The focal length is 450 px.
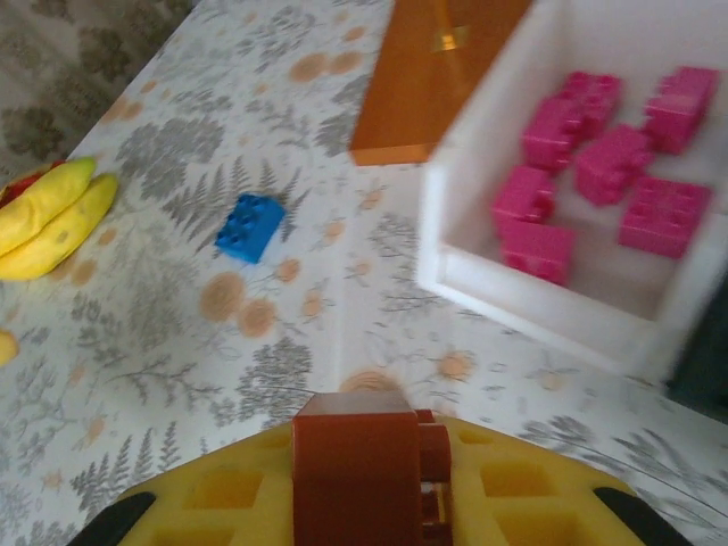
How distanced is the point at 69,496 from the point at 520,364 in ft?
1.018

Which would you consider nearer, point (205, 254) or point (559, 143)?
point (559, 143)

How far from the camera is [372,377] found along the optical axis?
0.847 ft

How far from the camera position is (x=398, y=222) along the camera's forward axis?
11.85 inches

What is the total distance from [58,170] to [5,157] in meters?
0.227

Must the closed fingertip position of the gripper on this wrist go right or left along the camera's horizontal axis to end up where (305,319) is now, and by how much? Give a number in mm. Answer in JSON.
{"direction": "left", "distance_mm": 42}

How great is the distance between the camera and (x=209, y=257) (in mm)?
356

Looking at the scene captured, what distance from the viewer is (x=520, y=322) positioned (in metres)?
0.208

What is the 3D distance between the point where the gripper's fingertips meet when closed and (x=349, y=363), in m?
0.176

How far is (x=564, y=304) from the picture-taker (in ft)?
0.634

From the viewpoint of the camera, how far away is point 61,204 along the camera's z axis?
40.6 centimetres

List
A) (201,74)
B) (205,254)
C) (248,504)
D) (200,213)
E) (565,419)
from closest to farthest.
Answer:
1. (248,504)
2. (565,419)
3. (205,254)
4. (200,213)
5. (201,74)

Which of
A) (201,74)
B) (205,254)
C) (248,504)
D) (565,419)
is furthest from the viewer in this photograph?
(201,74)

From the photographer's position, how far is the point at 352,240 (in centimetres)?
30.9

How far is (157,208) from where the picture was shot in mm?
414

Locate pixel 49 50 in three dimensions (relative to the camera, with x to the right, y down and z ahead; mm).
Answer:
(-398, -278, 549)

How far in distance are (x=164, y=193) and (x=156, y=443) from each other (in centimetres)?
23.3

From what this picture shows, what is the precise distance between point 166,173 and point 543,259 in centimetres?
37.0

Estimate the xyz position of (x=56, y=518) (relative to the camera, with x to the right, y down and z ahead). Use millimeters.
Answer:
(-210, 166, 296)

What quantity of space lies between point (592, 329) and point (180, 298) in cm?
29.0

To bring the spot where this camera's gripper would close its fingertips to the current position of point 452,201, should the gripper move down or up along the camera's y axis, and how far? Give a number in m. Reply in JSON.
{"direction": "up", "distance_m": 0.070}

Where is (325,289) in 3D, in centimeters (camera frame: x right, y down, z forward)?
(-2.8, 1.1, 29.9)

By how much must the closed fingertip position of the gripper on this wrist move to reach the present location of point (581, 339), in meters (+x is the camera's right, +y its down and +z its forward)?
(0.092, -0.007, 0.099)

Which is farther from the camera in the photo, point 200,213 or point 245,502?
point 200,213

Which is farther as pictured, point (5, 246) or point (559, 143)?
point (5, 246)

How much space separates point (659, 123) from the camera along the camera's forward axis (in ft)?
0.772

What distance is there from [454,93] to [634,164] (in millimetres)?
134
